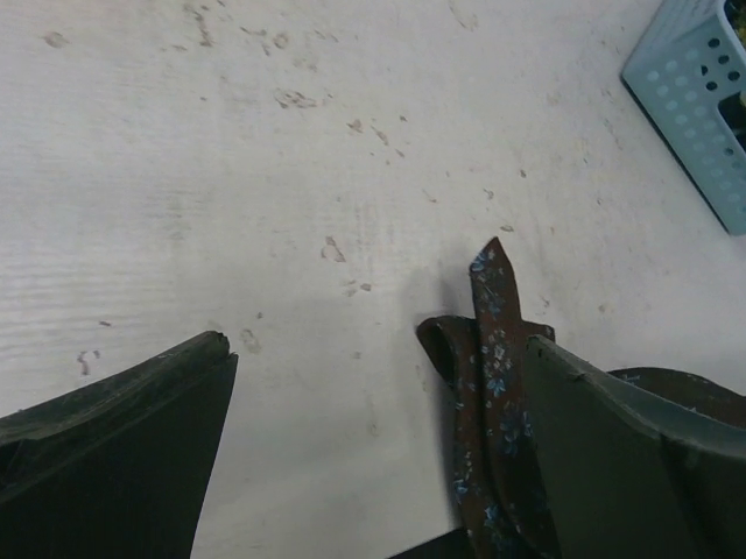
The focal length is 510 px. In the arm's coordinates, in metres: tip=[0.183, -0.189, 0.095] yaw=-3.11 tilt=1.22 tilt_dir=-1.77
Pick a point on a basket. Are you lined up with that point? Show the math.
Basket: at (690, 66)
Spot straight below the gripper: (274, 367)
Offset right in the picture ≈ 0.286 m
Offset up in the picture ≈ 0.238 m
Picture right, in the arm's axes = (cos(yaw), sin(yaw)) = (cos(-3.11), sin(-3.11)) = (-1.000, -0.032)
Picture up, in the arm's axes = (-sin(yaw), cos(yaw)) = (0.032, -1.000)
Move = offset right × picture right + offset up × picture up = 0.286 × (-1.000, -0.032) + 0.238 × (0.032, -1.000) = (-0.278, -0.247) m
New position = tip + move = (0.183, -0.189) + (-0.278, -0.247) = (-0.095, -0.436) m
Distance to move = √((-0.278)² + (-0.247)²) = 0.372 m
Lined up (within 0.02 m)? 0.372 ≥ 0.02, so no
